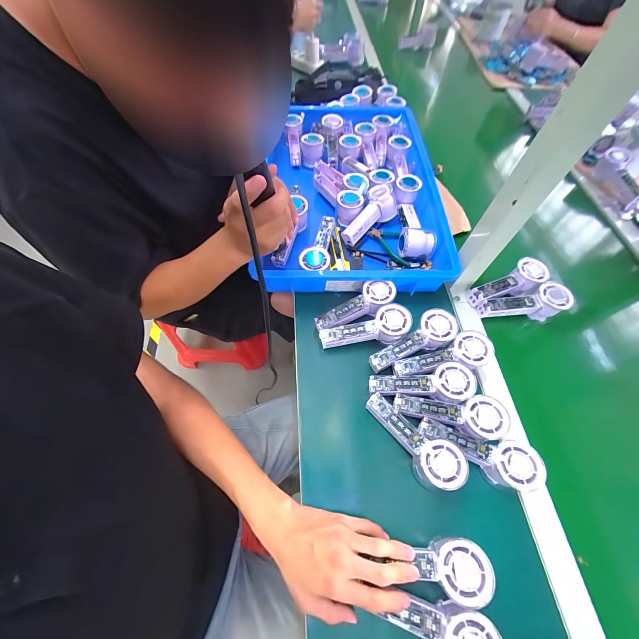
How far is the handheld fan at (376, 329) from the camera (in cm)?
47.7
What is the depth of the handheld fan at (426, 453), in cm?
39.2
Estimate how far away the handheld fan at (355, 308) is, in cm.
49.3
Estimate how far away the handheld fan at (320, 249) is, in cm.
54.5
